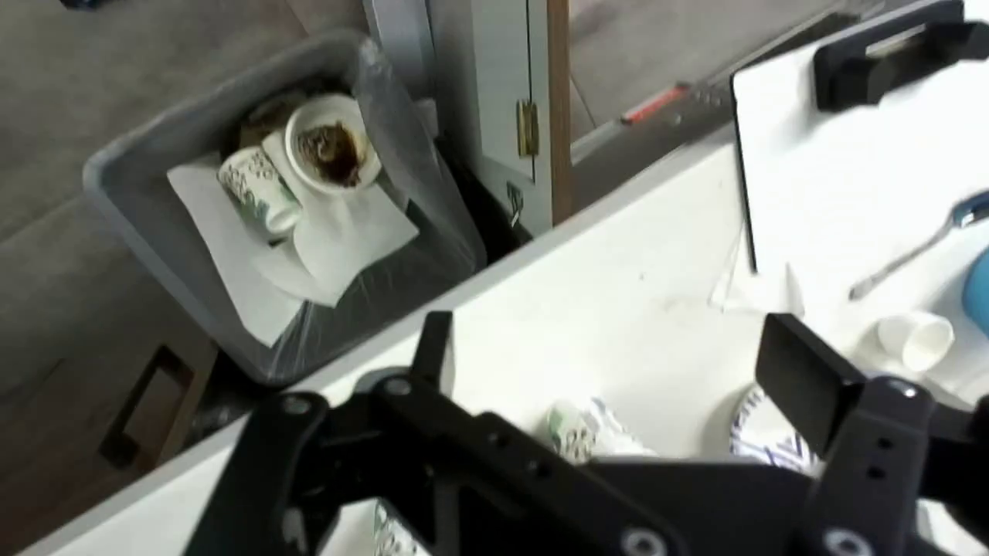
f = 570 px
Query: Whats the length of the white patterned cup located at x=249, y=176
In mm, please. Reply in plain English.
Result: Probably 141 mm.
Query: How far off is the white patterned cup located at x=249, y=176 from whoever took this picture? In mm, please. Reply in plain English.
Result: About 859 mm.
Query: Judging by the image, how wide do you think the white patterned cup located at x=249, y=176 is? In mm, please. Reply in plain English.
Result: roughly 76 mm
